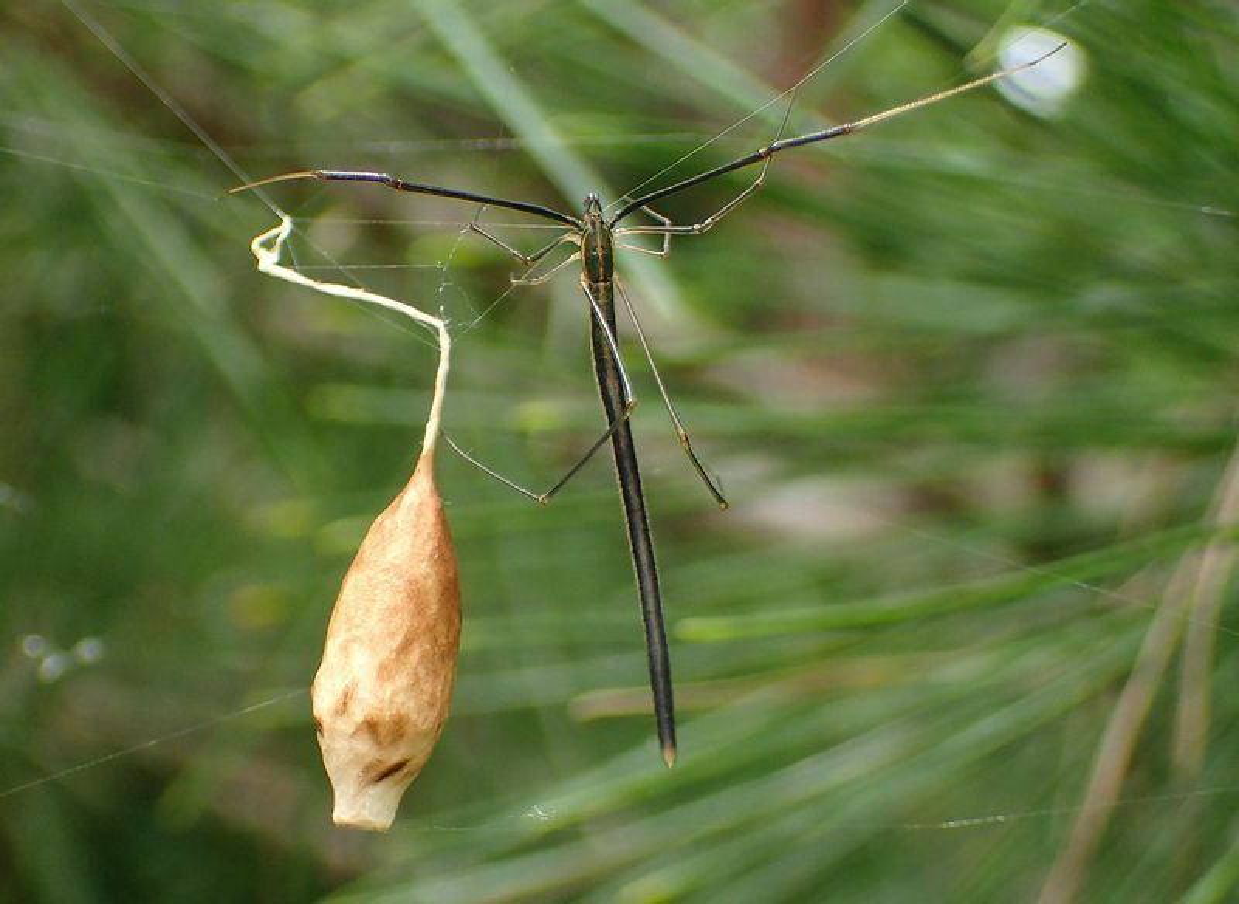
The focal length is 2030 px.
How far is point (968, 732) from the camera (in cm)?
10.1
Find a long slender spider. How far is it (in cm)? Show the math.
Pixel: (604, 335)
Edge pixels: (654, 192), (666, 762)
Size in pixels = √((666 − 654)² + (762 − 192)²) = 570 px
Physical size ≈ 2.6 cm
Distance = focal length × physical size ÷ size in pixels = 2030 × 2.6 ÷ 570 = 9.3 cm
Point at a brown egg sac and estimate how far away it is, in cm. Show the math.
Pixel: (391, 655)
Edge pixels: (360, 825), (428, 454)
Size in pixels = √((428 − 360)² + (825 − 454)²) = 377 px
Physical size ≈ 1.5 cm
Distance = focal length × physical size ÷ size in pixels = 2030 × 1.5 ÷ 377 = 8.1 cm
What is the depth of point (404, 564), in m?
0.081
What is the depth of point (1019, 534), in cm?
12.7
